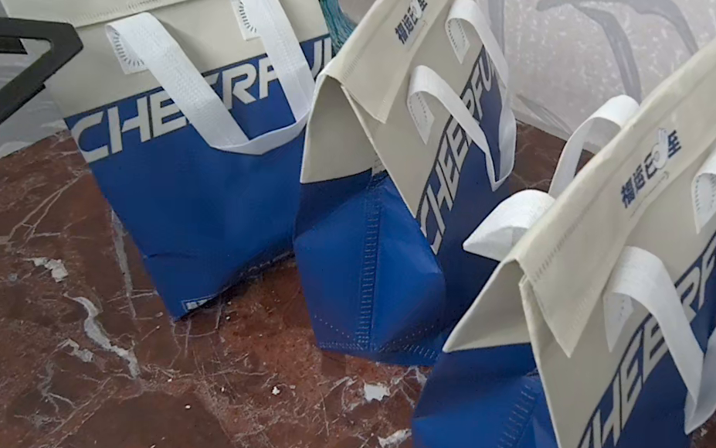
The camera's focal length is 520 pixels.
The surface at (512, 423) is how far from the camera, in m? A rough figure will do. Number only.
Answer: 0.25
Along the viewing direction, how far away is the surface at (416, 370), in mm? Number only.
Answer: 434
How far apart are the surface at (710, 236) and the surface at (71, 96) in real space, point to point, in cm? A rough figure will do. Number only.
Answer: 40
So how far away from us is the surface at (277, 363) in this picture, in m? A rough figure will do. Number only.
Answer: 0.46
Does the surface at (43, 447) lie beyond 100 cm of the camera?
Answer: no
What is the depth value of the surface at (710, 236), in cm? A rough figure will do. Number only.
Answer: 24
